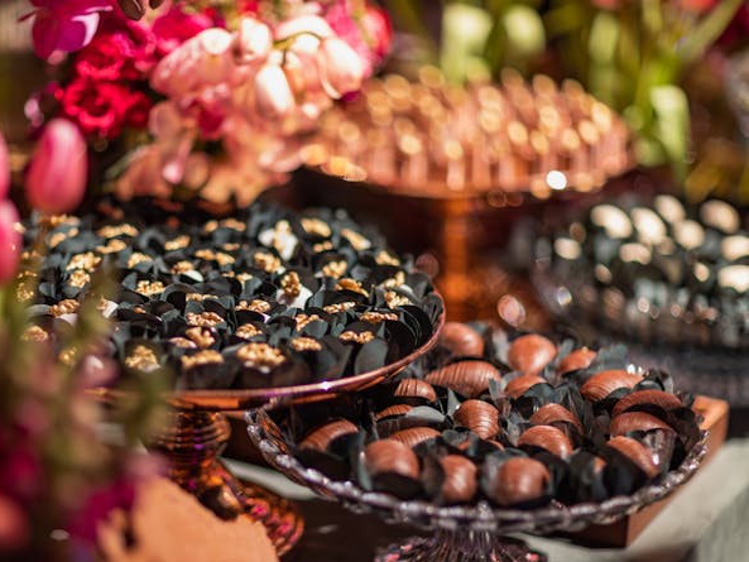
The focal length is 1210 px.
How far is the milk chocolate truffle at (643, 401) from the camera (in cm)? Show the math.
Endpoints: (613, 407), (683, 403)
Real size: about 4.8 cm
Size in pixels = sqrt((683 - 613)^2 + (407 - 403)^2) = 70 px
Distance = focal length * real size / size in pixels = 1210 * 4.8 / 70 = 83.0 cm
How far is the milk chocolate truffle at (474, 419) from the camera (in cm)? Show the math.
Endpoints: (453, 418), (499, 418)
Real size: about 3.1 cm
Size in pixels = 499 - 453 = 46 px
Distance = focal length * real size / size in pixels = 1210 * 3.1 / 46 = 81.5 cm
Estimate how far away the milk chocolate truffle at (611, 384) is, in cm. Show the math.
Endpoints: (583, 395), (641, 375)
Real size: about 4.5 cm
Size in pixels = sqrt((641 - 583)^2 + (395 - 375)^2) = 61 px
Distance = focal length * real size / size in pixels = 1210 * 4.5 / 61 = 89.3 cm
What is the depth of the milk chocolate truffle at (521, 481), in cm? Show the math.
Endpoints: (493, 481), (549, 480)
Real size: about 3.4 cm
Size in pixels = sqrt((549 - 493)^2 + (481 - 480)^2) = 56 px
Distance = focal length * real size / size in pixels = 1210 * 3.4 / 56 = 73.5 cm
